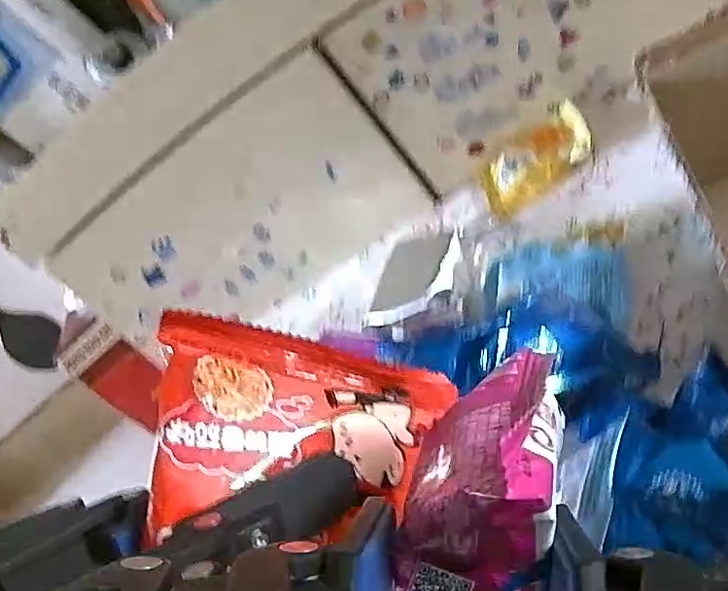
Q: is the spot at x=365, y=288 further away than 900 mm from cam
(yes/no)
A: No.
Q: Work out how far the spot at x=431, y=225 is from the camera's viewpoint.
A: About 491 mm.
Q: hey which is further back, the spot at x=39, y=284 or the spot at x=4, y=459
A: The spot at x=4, y=459.
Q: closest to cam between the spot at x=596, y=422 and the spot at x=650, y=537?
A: The spot at x=650, y=537.
